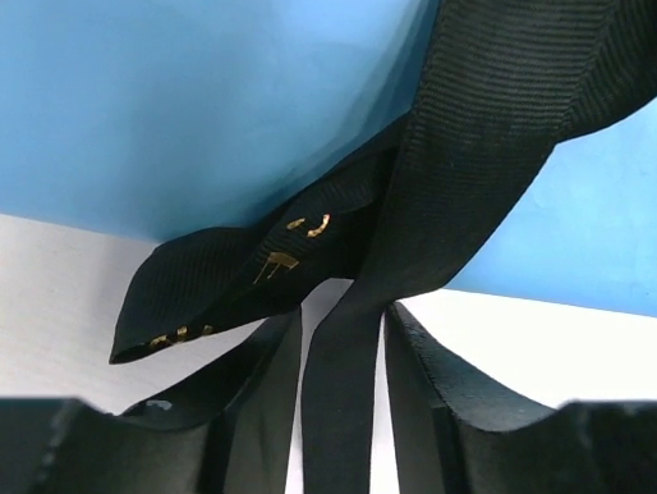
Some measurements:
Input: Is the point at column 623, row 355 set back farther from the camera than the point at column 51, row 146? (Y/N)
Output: Y.
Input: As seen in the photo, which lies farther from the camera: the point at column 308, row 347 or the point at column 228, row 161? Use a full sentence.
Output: Of the point at column 308, row 347 and the point at column 228, row 161, the camera is farther from the point at column 308, row 347.
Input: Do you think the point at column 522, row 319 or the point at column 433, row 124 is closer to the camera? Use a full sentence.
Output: The point at column 522, row 319 and the point at column 433, row 124 differ in depth, and the closer of them is the point at column 433, row 124.
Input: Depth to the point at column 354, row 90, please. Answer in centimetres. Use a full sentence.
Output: The point at column 354, row 90 appears at a camera distance of 7.2 cm.
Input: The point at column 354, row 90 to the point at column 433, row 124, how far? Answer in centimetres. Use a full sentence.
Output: The distance of the point at column 354, row 90 from the point at column 433, row 124 is about 1.2 cm.
